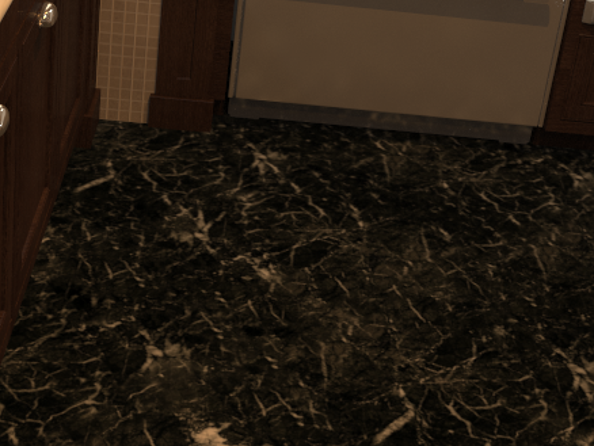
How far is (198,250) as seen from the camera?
2.89 meters

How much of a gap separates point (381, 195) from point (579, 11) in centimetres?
75

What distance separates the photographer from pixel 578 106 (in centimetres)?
340

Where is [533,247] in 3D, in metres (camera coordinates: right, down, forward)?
(0.60, 0.06, 3.07)

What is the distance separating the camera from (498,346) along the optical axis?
2.69 m

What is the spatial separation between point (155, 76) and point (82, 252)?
702 millimetres

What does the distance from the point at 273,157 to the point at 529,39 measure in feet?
2.58

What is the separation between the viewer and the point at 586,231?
125 inches

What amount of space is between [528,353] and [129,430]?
90cm

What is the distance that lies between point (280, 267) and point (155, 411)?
0.58 m

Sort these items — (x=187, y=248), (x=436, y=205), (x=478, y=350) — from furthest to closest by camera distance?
(x=436, y=205), (x=187, y=248), (x=478, y=350)

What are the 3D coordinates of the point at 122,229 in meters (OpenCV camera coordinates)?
(-0.42, 0.01, 2.93)

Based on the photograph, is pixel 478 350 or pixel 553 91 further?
pixel 553 91

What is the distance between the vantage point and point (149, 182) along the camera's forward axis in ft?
10.3

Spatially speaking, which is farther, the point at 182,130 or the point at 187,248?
the point at 182,130

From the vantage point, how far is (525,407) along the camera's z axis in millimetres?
2527

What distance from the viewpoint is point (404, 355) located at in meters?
2.63

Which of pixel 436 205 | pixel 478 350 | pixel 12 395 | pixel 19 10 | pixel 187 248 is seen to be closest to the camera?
pixel 19 10

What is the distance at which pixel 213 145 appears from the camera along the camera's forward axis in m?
3.34

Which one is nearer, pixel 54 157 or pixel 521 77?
pixel 54 157

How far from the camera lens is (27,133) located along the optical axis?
236cm

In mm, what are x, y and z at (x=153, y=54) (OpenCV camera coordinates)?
(-397, -464, 3298)

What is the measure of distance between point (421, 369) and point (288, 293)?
0.37 m
